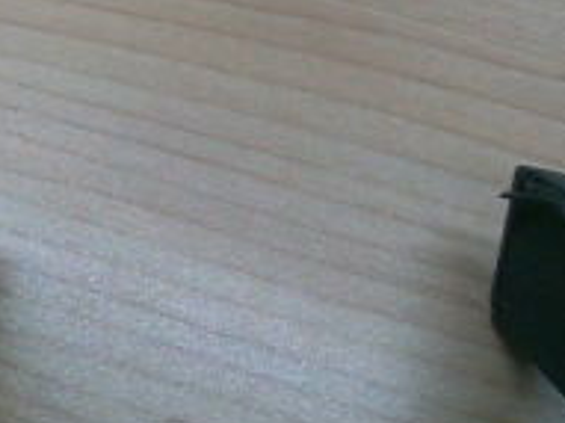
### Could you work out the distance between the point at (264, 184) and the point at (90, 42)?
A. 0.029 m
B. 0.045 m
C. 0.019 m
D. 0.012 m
B

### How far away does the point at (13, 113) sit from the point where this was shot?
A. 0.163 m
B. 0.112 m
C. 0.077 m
B

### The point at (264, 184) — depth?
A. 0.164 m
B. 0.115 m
B

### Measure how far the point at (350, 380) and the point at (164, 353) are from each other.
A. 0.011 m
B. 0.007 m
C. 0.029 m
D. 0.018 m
C

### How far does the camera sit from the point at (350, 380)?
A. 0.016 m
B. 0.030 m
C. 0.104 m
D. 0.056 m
C

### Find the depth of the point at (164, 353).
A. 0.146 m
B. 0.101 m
B

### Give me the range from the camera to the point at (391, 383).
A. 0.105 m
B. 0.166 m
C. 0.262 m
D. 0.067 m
A

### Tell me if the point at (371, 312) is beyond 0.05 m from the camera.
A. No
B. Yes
B

